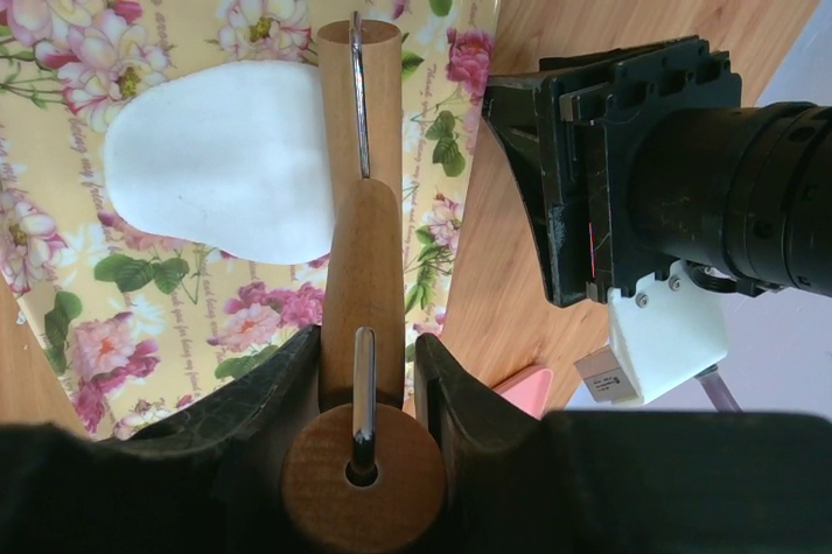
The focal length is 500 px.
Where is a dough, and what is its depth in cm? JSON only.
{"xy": [216, 151], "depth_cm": 20.2}
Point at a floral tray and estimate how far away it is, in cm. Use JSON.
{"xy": [158, 315], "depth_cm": 23.2}
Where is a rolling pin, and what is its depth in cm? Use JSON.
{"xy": [363, 483], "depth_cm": 9.0}
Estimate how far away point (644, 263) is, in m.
0.20
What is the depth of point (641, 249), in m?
0.20
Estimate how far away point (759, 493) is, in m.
0.03
